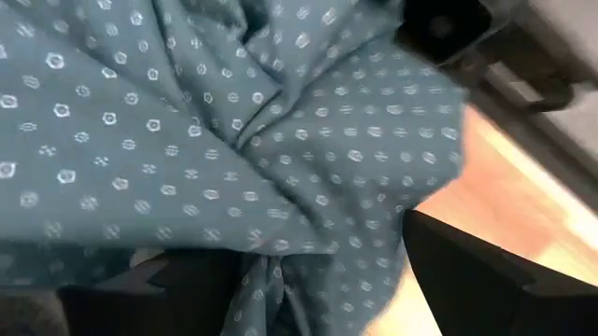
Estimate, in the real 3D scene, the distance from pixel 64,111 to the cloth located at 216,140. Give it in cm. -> I get 3.8 centimetres.
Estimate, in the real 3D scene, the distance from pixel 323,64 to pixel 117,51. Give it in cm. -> I get 6.7 centimetres.
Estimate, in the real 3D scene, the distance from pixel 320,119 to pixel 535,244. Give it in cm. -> I get 13.0 centimetres.
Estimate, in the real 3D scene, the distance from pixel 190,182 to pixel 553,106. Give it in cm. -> I get 17.0 centimetres.
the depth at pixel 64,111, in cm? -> Roughly 7.6 centimetres from the viewpoint.
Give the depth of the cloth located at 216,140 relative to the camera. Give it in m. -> Its depth is about 0.087 metres.
